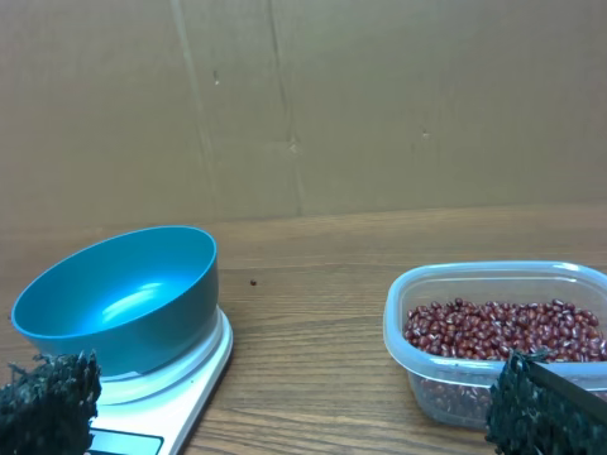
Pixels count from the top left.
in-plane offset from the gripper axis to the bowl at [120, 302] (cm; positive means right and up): -18, -17
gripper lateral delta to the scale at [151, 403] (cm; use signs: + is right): -12
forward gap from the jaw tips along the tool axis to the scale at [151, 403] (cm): 16
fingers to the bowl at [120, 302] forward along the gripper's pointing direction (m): 0.27
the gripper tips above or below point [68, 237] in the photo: below
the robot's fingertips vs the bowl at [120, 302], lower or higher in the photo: lower
